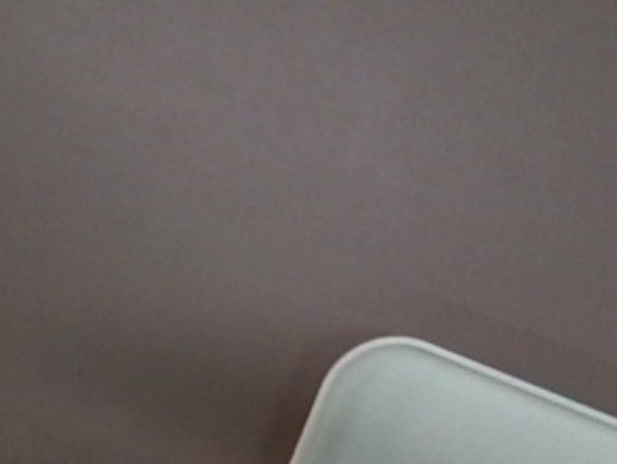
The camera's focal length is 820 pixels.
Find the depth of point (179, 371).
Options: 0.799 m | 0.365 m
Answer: 0.365 m
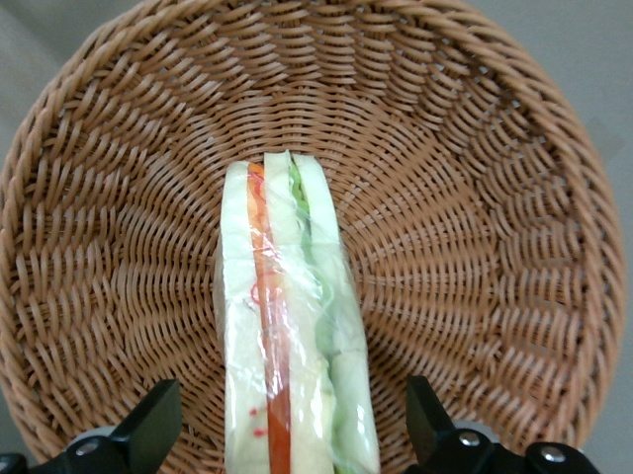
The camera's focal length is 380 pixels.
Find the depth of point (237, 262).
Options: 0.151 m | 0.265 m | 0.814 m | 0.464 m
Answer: 0.151 m
